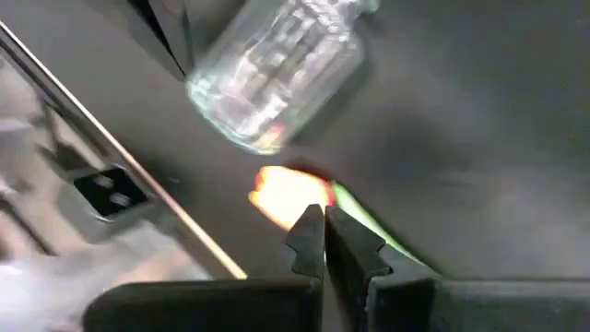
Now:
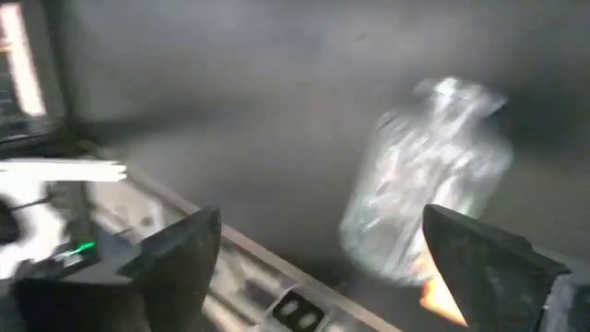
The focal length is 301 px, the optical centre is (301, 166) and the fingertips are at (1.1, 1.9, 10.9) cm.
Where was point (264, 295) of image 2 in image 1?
[76, 164]
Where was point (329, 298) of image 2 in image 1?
[154, 190]
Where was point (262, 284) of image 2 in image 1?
[80, 154]
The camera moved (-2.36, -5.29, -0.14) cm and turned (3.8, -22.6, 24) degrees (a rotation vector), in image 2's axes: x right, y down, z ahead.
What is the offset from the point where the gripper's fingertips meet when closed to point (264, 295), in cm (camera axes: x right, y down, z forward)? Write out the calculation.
Same point in image 1: (76, 164)
Lens distortion: small
With the camera's turn undone = (76, 164) rotated by (-3.8, 22.6, -24) degrees = (240, 237)
Disparity in y = 237 - 295 = -58 px
Pixels from centre = 237 - 166 = 71 px
Depth = (focal length * move down - pixels from centre * move ahead) / disparity = (301 * (-5.29) - 71 * (-0.14)) / (-58) = (-1592.29 - (-9.94)) / (-58) = -1582.35 / (-58) = 27.3 cm
Right of the camera = (x - centre x) * depth / focal length = (264 - 301) * 27.3 / 301 = -3.4 cm
Down from the camera = (y - centre y) * depth / focal length = (295 - 166) * 27.3 / 301 = 11.7 cm
From the fingertips = (right, down, depth) - fingertips = (-3.4, 11.7, 27.3) - (1.1, 1.9, 10.9) = (-4.5, 9.8, 16.4) cm
Between the fingers? no
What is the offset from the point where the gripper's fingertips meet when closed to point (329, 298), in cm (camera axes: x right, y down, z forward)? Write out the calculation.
Same point in image 1: (154, 190)
Lens distortion: small
With the camera's turn undone = (154, 190) rotated by (-3.8, 22.6, -24) degrees = (303, 237)
Disparity in y = 237 - 298 = -61 px
Pixels from centre = 237 - 166 = 71 px
Depth = (focal length * move down - pixels from centre * move ahead) / disparity = (301 * (-5.29) - 71 * (-0.14)) / (-61) = (-1592.29 - (-9.94)) / (-61) = -1582.35 / (-61) = 25.9 cm
Right of the camera = (x - centre x) * depth / focal length = (329 - 301) * 25.9 / 301 = 2.4 cm
Down from the camera = (y - centre y) * depth / focal length = (298 - 166) * 25.9 / 301 = 11.4 cm
From the fingertips = (right, down, depth) - fingertips = (2.4, 11.4, 25.9) - (1.1, 1.9, 10.9) = (1.3, 9.5, 15.0) cm
Between the fingers? no
